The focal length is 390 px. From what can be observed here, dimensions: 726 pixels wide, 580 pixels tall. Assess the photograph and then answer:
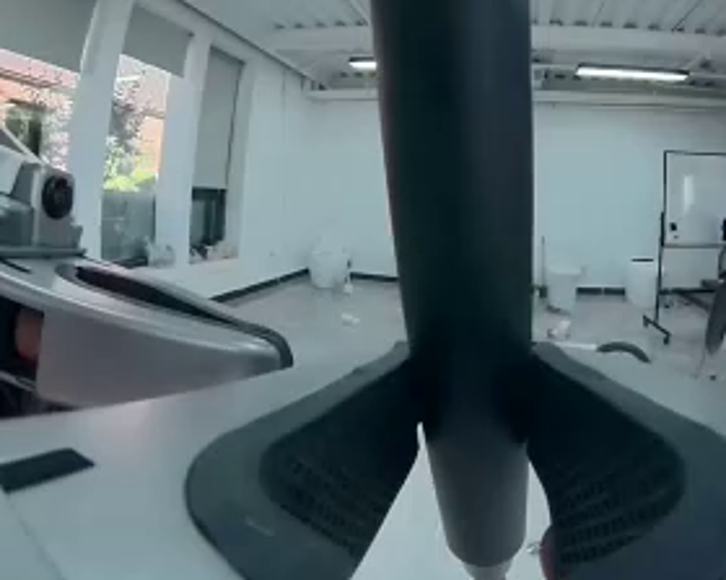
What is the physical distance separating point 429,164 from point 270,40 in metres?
4.63

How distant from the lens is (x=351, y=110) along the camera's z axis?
5061 mm

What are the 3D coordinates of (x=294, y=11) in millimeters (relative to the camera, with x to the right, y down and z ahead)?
(-819, -2583, 3208)

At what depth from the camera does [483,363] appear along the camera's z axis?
3.24 inches

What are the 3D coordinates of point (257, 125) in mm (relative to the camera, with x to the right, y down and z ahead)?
(-1278, -1797, 4300)

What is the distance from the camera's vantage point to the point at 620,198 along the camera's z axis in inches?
161.45

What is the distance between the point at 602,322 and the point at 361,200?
338.8cm

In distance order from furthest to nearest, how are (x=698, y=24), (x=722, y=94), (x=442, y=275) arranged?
(x=722, y=94) → (x=698, y=24) → (x=442, y=275)

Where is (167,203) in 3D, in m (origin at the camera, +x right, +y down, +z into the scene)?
(-1.846, -0.707, 3.612)

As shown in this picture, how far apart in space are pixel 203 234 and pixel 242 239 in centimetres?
42.2

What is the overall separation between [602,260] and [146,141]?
516.7 cm

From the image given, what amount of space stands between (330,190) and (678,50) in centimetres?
460.5

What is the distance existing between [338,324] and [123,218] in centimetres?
210.0

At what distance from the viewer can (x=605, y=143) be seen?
400.2 centimetres

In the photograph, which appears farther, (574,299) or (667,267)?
(574,299)

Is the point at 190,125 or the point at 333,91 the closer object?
the point at 190,125

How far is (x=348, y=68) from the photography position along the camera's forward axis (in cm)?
470.5

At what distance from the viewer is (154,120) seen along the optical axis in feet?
10.60

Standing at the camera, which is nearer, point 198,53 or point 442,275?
point 442,275

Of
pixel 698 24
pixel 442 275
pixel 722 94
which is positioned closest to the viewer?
pixel 442 275

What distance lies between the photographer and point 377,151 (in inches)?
199.66

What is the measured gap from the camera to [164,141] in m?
3.45

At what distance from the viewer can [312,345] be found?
3.35 meters
